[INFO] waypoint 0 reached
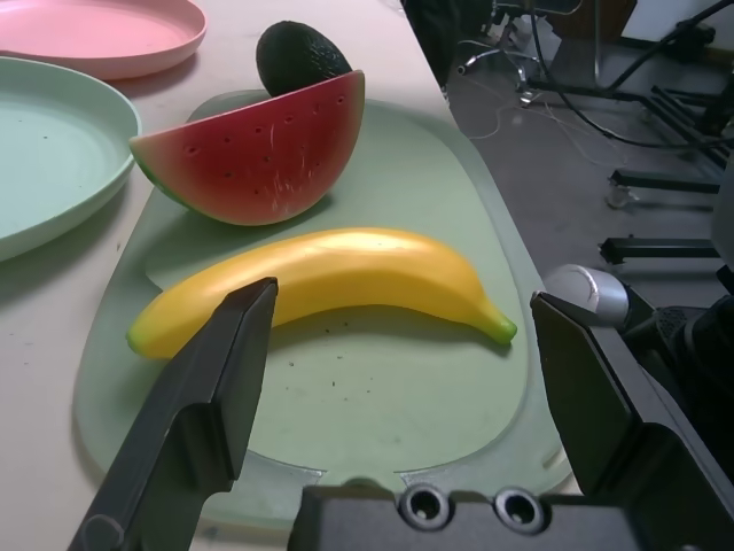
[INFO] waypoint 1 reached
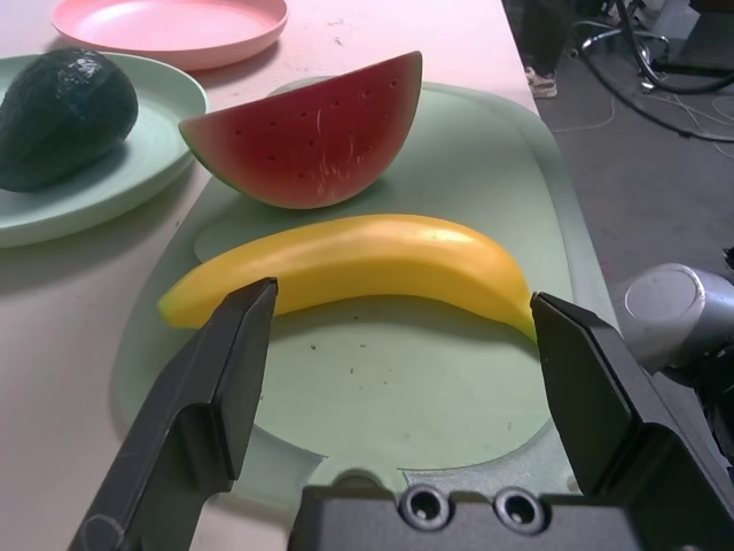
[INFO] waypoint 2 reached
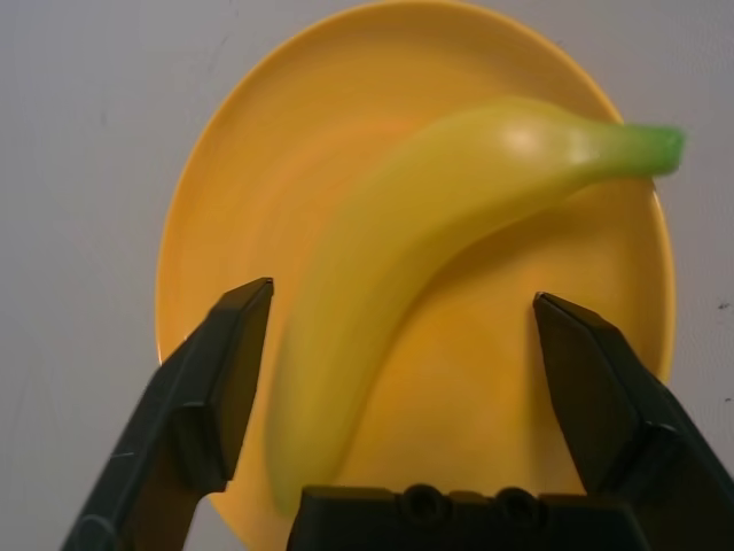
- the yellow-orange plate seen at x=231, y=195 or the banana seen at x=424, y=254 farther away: the yellow-orange plate
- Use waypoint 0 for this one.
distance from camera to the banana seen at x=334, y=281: 196mm
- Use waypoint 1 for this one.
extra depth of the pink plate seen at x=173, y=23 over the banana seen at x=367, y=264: 236mm
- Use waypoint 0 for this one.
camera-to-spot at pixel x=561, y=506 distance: 60mm
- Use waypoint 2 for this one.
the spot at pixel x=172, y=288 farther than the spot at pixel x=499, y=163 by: 85mm
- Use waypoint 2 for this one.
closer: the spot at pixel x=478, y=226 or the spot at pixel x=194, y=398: the spot at pixel x=194, y=398
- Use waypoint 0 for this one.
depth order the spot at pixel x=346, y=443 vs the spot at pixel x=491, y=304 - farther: the spot at pixel x=491, y=304
